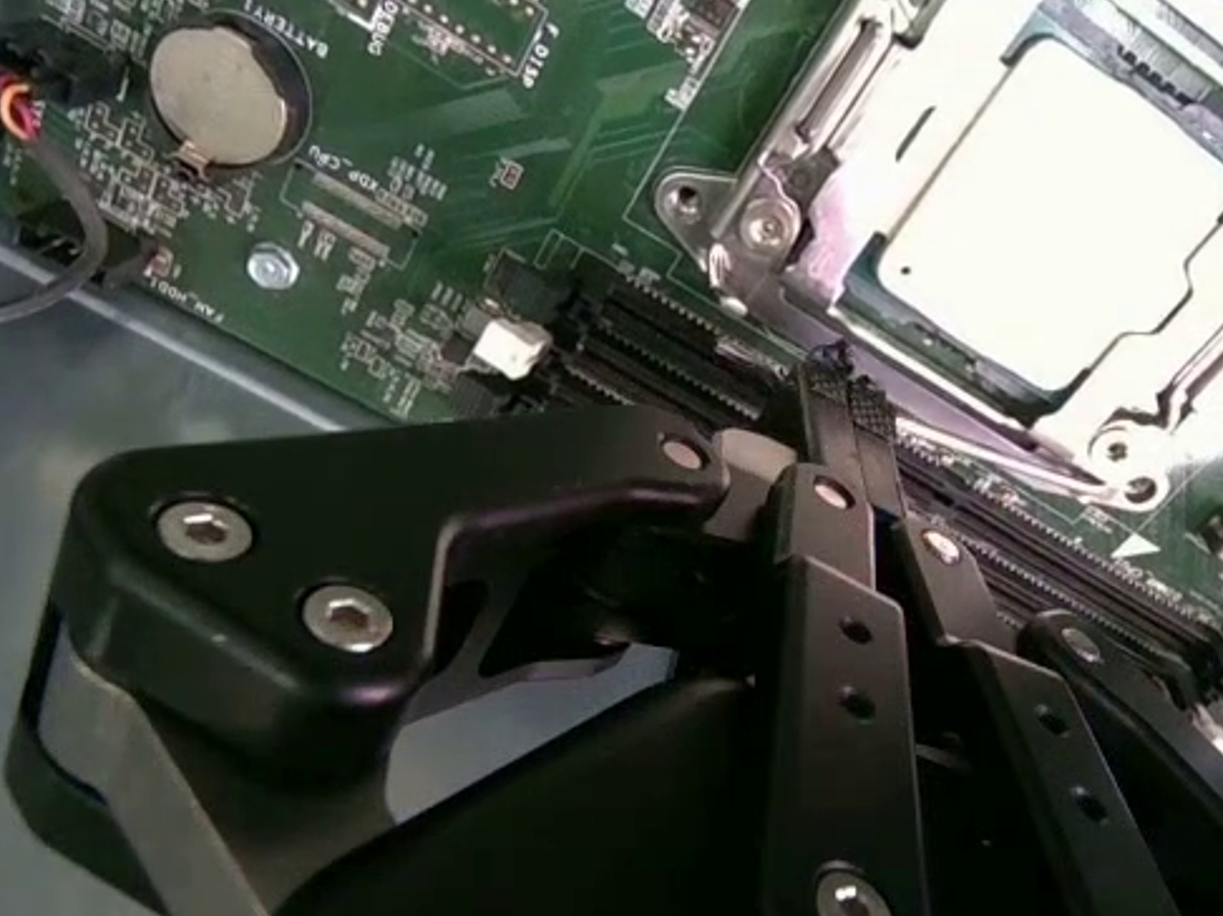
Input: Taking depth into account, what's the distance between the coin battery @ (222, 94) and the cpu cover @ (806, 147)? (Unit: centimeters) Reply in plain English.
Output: The distance from the coin battery @ (222, 94) to the cpu cover @ (806, 147) is 8.6 cm.
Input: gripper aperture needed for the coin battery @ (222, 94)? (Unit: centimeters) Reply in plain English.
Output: The coin battery @ (222, 94) has a width of 2.3 cm.
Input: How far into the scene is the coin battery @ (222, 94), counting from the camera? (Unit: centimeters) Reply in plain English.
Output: The distance from the camera to the coin battery @ (222, 94) is 14.5 cm.
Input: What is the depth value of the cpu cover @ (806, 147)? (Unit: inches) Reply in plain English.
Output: The distance between the lens and the cpu cover @ (806, 147) is 5.7 in.
